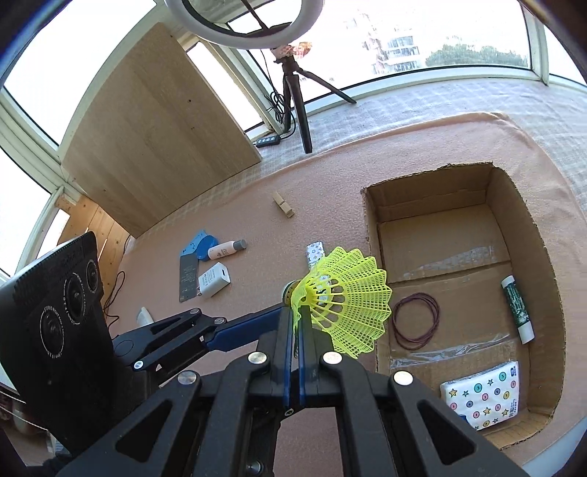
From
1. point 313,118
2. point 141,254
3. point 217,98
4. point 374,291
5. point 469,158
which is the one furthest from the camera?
point 141,254

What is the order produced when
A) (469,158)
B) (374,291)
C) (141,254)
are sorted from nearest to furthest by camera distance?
(374,291)
(469,158)
(141,254)

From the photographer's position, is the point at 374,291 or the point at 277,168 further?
the point at 277,168

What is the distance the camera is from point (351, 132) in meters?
0.352

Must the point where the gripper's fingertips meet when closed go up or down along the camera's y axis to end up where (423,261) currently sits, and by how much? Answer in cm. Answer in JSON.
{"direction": "up", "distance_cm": 3.1}

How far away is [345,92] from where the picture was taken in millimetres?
404

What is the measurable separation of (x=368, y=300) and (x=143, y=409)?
0.127 m

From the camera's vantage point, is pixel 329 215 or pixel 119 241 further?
pixel 119 241

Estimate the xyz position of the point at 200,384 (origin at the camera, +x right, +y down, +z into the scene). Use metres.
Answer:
(-0.032, 0.044, 0.064)

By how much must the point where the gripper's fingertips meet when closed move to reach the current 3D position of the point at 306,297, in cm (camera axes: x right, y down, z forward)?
(0.6, -1.0, 0.9)

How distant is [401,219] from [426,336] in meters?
0.126

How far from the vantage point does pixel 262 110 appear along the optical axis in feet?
1.320

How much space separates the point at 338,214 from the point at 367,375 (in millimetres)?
236

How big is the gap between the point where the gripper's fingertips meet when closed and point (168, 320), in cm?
8.5

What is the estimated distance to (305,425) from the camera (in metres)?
0.190

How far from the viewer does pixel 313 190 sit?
32.2 centimetres

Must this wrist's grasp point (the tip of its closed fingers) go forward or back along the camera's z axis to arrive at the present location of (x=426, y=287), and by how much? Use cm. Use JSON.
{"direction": "forward", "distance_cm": 5.9}

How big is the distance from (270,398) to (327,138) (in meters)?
0.410

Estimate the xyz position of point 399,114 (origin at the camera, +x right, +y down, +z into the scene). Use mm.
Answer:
(189, -254, 322)

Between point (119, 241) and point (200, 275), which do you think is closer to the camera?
point (200, 275)

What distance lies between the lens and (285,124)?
1.394 feet

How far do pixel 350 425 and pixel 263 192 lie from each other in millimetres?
368

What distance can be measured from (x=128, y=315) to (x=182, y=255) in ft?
0.820

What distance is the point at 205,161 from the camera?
1.394 ft

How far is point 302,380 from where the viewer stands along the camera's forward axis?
7.2 cm

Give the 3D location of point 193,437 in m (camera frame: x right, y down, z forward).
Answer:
(-0.031, 0.056, 0.047)

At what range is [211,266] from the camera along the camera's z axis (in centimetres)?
35.2
